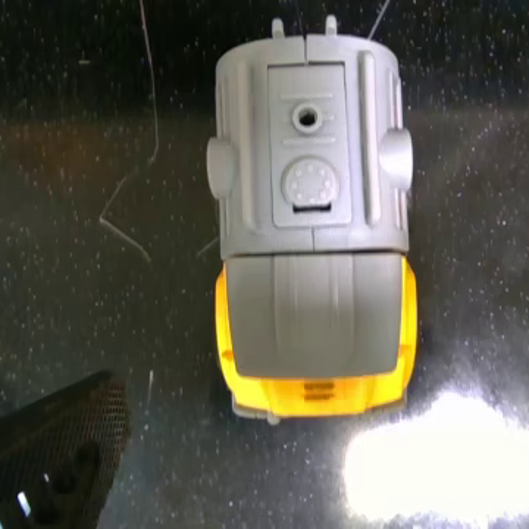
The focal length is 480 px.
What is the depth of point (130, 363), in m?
0.169
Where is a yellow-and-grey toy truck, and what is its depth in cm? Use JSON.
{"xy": [309, 221], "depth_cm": 10.4}
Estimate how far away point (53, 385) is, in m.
0.167
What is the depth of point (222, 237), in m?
0.109
